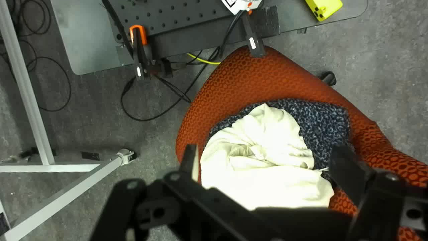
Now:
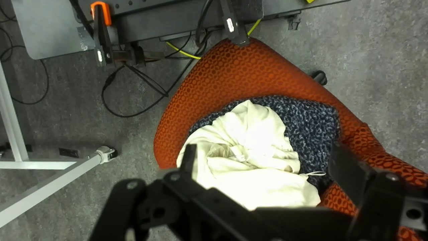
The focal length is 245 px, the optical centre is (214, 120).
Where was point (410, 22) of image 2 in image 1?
[416, 22]
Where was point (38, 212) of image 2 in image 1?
[62, 212]
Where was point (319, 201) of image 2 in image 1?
[332, 193]
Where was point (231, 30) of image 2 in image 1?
[253, 47]
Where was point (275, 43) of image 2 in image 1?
[285, 46]
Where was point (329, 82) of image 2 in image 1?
[338, 82]
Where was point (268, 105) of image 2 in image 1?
[283, 108]
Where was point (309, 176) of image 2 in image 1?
[322, 171]
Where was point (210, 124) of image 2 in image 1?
[230, 126]
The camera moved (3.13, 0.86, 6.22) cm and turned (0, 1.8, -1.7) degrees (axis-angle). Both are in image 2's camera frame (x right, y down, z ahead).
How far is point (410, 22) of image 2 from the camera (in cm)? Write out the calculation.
Same point in image 1: (416, 22)
Lens distortion: small
Corrected for the turn = (416, 22) rotated by (0, -1.8, 1.7) degrees = (406, 30)
Shift in y = 30 - 22 = 8 px, too small to triangulate
Depth ≈ 93.1 cm
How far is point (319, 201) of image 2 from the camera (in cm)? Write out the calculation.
Same point in image 1: (332, 193)
Lens distortion: small
Corrected for the turn = (332, 193) rotated by (0, -1.8, 1.7) degrees = (320, 195)
Shift in y = 195 - 201 = -6 px, too small to triangulate
Depth ≈ 52.5 cm
